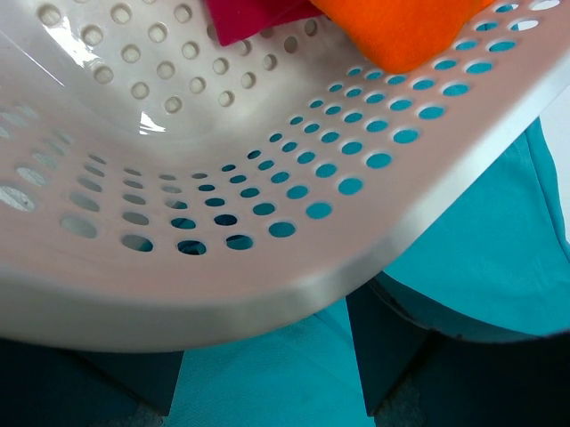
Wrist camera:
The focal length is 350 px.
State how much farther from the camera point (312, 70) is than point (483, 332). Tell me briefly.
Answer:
8.7 cm more distance.
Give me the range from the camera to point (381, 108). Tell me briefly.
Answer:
Somewhere near 11.8 cm.
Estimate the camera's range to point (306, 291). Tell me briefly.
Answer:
Roughly 7.4 cm.
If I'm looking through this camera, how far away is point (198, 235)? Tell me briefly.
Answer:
Depth: 8.5 cm.
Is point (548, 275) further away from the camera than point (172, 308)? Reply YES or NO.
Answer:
YES
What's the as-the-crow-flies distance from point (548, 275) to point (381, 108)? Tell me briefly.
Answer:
approx 28.7 cm
